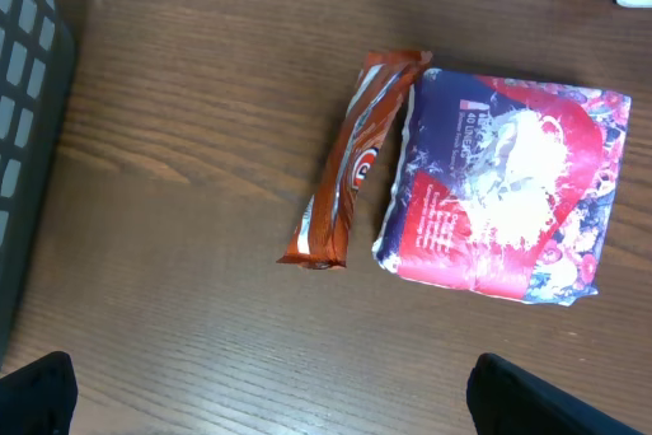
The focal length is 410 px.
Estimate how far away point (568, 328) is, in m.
0.28
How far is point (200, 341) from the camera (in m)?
0.32
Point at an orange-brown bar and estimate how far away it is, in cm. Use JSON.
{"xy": [315, 248], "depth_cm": 26.8}
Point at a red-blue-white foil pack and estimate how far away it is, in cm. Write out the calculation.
Position in the image: (502, 191)
Edges: (399, 165), (611, 205)
Size in pixels = √((611 − 399)² + (205 − 165)²) = 216 px
True size ≈ 12.1 cm
Depth = focal length × true size ÷ size in pixels = 410 × 12.1 ÷ 216 = 23.0 cm
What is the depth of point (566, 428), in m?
0.07
